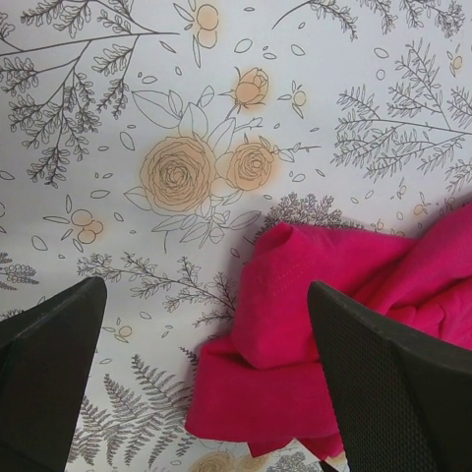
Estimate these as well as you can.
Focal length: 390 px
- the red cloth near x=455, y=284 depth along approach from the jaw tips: 0.078 meters
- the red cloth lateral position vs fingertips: right by 0.189 meters
